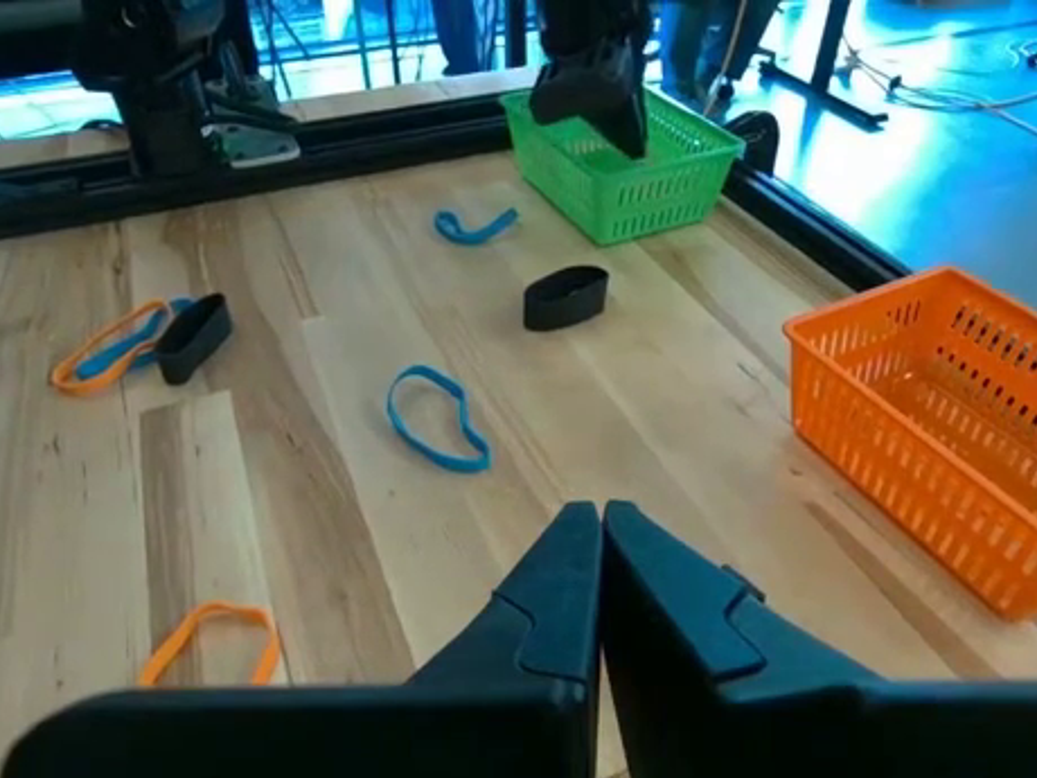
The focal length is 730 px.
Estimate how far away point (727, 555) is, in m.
0.301
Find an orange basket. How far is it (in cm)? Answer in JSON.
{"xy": [1035, 458], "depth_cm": 33.6}
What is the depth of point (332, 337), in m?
0.409
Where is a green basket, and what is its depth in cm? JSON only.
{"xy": [625, 199], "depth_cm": 45.9}
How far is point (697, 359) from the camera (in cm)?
39.7
